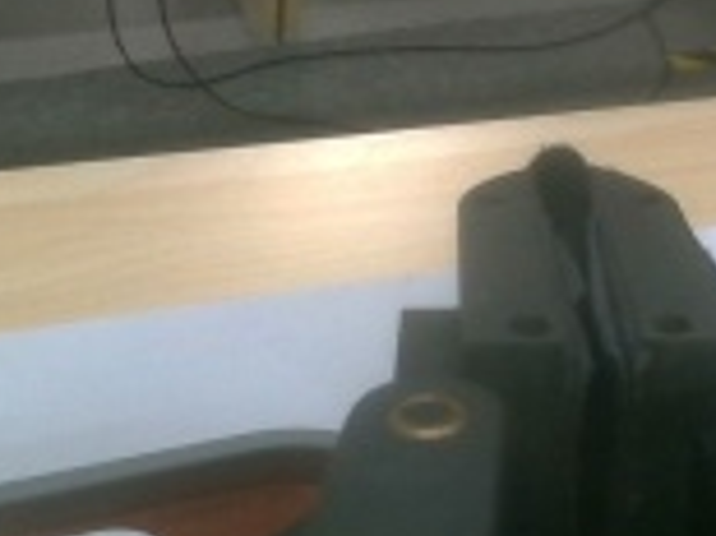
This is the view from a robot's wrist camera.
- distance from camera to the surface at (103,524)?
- approx. 7.4 inches
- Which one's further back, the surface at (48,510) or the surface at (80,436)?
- the surface at (80,436)
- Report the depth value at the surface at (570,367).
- approx. 3.2 inches
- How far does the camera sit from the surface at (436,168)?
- approx. 16.6 inches
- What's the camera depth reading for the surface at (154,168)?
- approx. 15.9 inches
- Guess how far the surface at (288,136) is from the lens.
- approx. 56.9 inches
